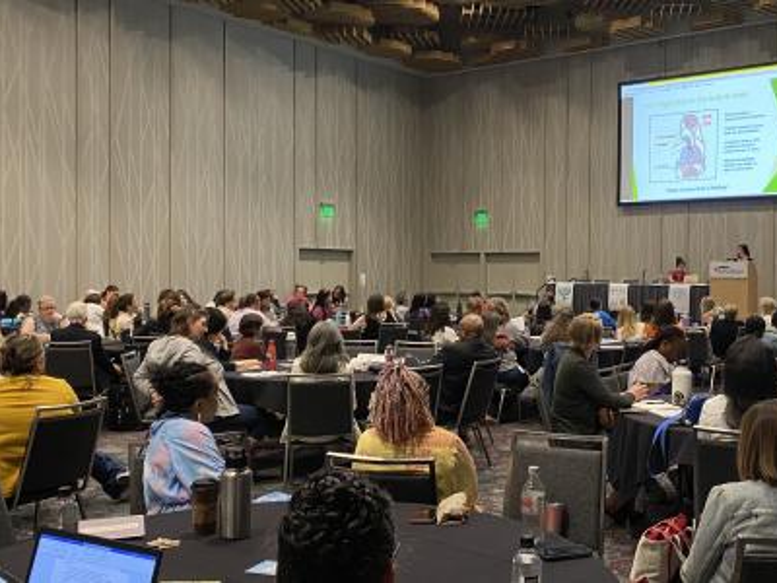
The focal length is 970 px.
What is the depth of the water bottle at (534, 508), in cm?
320.7
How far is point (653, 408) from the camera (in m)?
5.754
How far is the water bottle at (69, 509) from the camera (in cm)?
283.6
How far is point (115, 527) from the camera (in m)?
2.924
